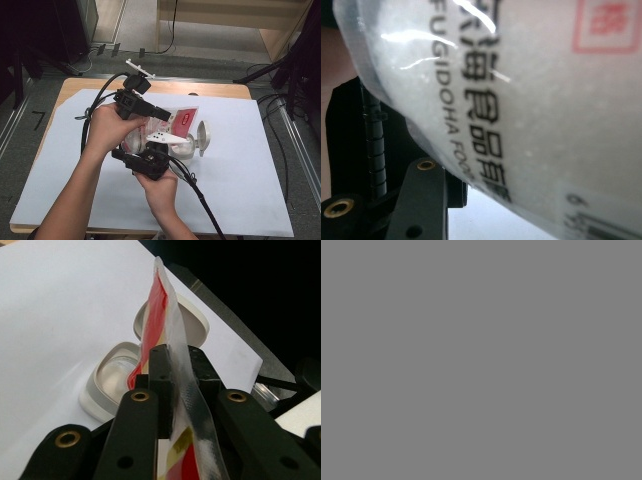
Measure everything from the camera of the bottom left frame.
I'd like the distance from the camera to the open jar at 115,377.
26.9 cm.
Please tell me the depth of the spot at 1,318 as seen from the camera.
29.3 cm.
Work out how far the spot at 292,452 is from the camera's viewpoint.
5.3 cm.
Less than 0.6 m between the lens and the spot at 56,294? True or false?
True.
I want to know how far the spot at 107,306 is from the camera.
38.1 cm.
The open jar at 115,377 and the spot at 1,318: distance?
18.6 cm.
